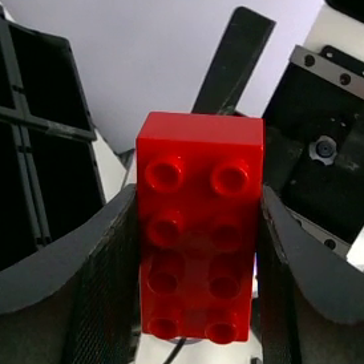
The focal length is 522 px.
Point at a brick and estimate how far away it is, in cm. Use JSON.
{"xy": [201, 223], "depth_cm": 13.4}
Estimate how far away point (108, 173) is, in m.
0.774
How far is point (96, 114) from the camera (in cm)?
82.7
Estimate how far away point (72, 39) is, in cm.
75.7
